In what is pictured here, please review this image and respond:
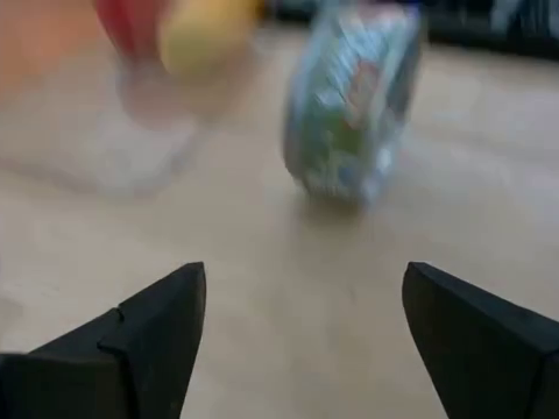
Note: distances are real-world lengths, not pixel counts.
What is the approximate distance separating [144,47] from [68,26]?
0.074m

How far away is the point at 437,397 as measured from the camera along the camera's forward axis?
145 mm

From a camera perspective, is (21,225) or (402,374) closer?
(402,374)

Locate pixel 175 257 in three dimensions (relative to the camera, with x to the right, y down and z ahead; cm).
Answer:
(-5.1, 2.3, 18.1)

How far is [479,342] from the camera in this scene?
0.074 m

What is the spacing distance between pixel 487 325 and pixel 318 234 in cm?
12.7

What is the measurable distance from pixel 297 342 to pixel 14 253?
5.61 inches

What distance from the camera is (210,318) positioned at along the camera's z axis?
0.161 meters

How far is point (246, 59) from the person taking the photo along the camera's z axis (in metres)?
0.329

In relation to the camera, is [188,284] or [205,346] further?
[205,346]

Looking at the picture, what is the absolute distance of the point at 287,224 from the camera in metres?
0.200

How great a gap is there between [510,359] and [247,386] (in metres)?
0.102

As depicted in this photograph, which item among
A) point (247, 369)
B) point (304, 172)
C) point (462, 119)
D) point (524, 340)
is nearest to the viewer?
point (524, 340)

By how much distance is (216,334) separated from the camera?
6.15 inches

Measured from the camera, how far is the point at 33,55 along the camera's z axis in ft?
0.930

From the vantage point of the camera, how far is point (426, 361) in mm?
93

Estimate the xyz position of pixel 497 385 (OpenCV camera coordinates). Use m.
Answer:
(0.039, 0.032, 0.069)

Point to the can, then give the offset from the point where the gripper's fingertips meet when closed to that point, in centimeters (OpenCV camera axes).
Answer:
(352, 98), offset (2.2, -6.3, 4.1)
